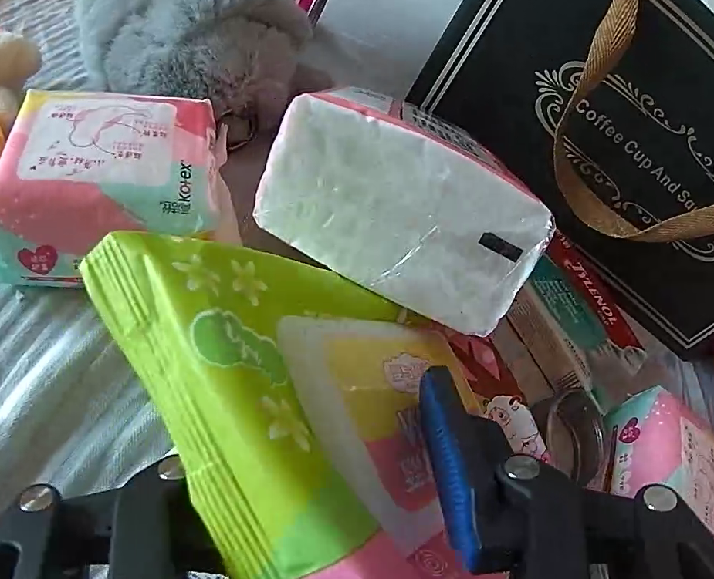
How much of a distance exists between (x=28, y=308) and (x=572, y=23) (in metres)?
0.271

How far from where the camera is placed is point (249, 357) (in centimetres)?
9.2

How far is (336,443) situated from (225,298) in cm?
3.9

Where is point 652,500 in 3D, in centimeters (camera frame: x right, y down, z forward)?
(5.5, 4.0, 7.0)

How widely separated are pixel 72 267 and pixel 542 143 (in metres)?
0.238

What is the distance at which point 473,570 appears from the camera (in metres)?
0.070

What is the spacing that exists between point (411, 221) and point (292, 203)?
3.6 centimetres

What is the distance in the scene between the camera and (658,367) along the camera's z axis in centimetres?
27.7

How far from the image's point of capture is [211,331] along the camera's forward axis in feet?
0.296

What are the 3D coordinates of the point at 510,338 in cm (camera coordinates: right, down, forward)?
(7.8, 2.5, 23.2)

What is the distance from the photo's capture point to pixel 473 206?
134 millimetres

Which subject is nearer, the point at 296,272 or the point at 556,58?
the point at 296,272

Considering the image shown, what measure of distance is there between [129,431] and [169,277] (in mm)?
79

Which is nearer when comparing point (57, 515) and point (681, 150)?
point (57, 515)

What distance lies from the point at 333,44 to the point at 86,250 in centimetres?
26.6

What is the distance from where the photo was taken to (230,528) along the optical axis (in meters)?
0.074

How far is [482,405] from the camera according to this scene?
0.157 meters

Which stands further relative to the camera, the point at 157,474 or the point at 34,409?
the point at 34,409

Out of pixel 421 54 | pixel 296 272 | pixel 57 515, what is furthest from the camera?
pixel 421 54

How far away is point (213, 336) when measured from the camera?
0.090 m

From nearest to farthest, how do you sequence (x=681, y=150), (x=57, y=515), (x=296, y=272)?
(x=57, y=515) → (x=296, y=272) → (x=681, y=150)

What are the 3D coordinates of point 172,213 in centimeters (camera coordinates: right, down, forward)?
(-5.9, -2.4, 14.3)

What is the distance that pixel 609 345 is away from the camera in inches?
9.24
